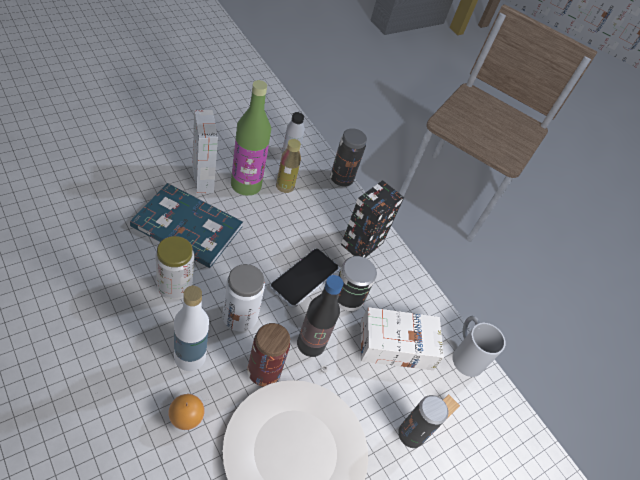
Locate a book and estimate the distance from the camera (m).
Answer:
[187,223], 1.309 m

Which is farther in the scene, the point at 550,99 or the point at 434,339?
the point at 550,99

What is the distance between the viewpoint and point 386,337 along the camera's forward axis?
1.18m

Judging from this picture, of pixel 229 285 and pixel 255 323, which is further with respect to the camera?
pixel 255 323

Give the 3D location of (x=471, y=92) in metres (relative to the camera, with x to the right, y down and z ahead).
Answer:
(0.683, -0.665, 2.650)

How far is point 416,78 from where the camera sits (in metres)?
3.43

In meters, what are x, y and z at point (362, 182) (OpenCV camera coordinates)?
(0.204, -0.276, 2.824)

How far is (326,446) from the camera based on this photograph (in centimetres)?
108.0

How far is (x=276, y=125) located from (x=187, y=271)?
0.60 meters

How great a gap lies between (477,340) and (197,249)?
0.63 meters

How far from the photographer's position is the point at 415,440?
3.538 ft

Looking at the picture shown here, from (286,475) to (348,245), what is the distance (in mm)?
531

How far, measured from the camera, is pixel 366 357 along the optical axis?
3.898 feet

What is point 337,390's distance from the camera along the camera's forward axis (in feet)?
3.79

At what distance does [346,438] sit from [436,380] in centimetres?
23.9

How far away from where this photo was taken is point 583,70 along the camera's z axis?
2354 millimetres

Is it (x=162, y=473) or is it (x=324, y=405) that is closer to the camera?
(x=162, y=473)

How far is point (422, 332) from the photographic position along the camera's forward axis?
120.2 cm
